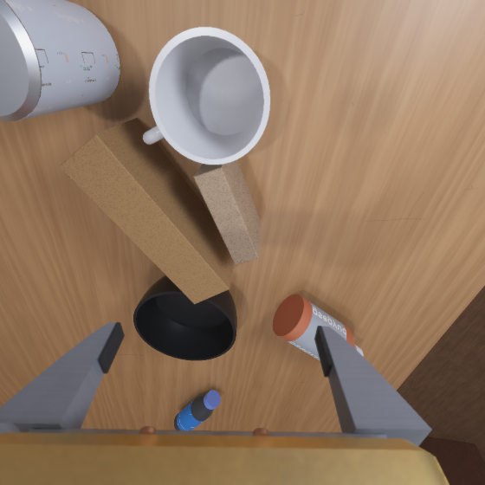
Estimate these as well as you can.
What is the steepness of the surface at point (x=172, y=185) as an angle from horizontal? 90 degrees
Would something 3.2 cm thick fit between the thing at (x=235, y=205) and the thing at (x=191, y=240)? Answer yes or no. No
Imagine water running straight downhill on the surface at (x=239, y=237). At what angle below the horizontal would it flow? 0 degrees
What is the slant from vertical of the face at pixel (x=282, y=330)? 1 degree
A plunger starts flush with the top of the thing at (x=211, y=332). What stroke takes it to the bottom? 4.8 cm
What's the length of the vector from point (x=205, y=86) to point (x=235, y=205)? 11.5 cm
